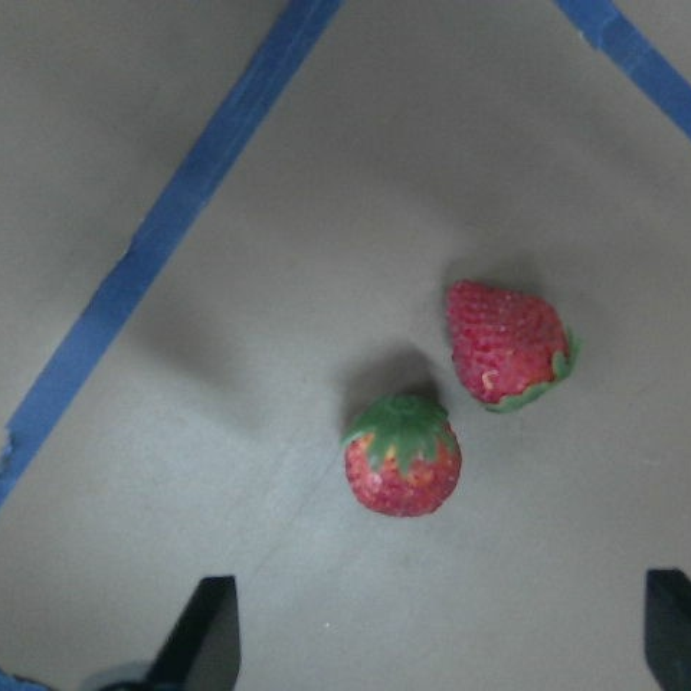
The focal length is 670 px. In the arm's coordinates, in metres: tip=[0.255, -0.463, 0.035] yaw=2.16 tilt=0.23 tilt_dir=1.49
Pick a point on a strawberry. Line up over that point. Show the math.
Strawberry: pixel (402, 445)
Spot straight below the gripper: (402, 507)
Offset right in the image ≈ -0.004 m
Offset up in the image ≈ 0.032 m
Image right, in the arm's axes = (cos(yaw), sin(yaw)) = (cos(2.16), sin(2.16)) = (-0.556, 0.831)
Image up, in the arm's axes = (-sin(yaw), cos(yaw)) = (-0.831, -0.556)
Move = offset right × image right + offset up × image up = -0.004 × (-0.556, 0.831) + 0.032 × (-0.831, -0.556) = (-0.024, -0.021) m
New position = tip + move = (0.255, -0.463) + (-0.024, -0.021) = (0.231, -0.484) m
Length of the move = √((-0.024)² + (-0.021)²) = 0.032 m
Already lined up (within 0.02 m)? 0.032 ≥ 0.02, so no
